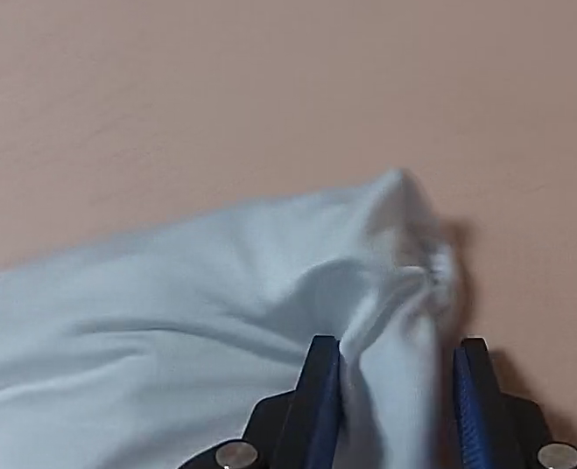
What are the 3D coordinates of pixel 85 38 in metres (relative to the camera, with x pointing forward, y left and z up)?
(0.341, 0.148, 0.132)

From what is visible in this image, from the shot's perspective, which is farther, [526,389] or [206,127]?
[206,127]

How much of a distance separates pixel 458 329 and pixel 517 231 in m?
0.03

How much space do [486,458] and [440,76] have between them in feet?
0.44

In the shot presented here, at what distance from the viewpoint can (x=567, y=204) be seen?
0.416 feet

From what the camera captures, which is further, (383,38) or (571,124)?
(383,38)

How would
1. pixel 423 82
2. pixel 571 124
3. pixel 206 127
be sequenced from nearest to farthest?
pixel 571 124 → pixel 423 82 → pixel 206 127

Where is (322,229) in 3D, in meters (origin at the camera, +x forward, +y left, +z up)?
(0.142, -0.009, 0.001)

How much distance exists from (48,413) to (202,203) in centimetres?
9.4

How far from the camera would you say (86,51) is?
0.33 meters

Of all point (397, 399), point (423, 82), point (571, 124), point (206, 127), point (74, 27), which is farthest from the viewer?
point (74, 27)

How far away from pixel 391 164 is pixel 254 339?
0.220 feet

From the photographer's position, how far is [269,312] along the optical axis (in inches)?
5.47

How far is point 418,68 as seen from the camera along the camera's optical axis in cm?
17.7

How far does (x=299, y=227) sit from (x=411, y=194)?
0.105 ft

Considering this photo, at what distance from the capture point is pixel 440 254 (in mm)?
135

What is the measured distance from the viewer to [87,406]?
0.519ft

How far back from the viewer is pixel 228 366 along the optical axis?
141mm

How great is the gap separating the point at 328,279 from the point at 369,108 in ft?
0.24

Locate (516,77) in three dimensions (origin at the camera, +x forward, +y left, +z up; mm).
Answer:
(155, -71, 50)

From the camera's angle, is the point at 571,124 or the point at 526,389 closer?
the point at 526,389

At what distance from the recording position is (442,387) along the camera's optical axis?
0.373ft

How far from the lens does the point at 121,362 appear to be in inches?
6.23
